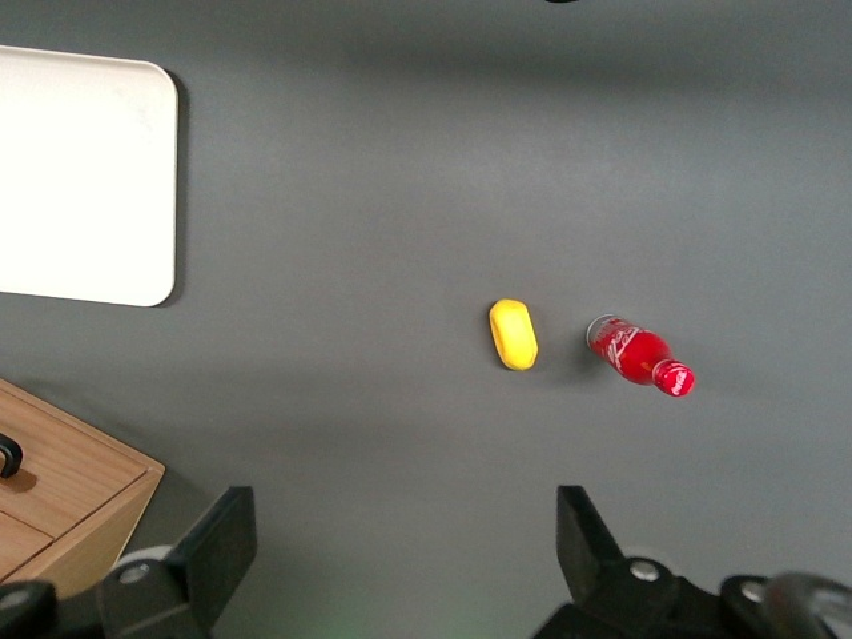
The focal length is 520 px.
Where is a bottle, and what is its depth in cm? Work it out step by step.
Location: (637, 353)
Endpoints: (629, 380), (652, 333)
Size in pixels = √((652 - 629)² + (380 - 333)²) = 52 px
Actual size ≈ 4.9 cm
Depth = focal length · actual size / size in pixels = 520 · 4.9 / 52 = 49.0 cm
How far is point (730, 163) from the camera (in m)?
0.560
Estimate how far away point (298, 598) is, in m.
0.648
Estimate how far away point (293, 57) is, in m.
0.540
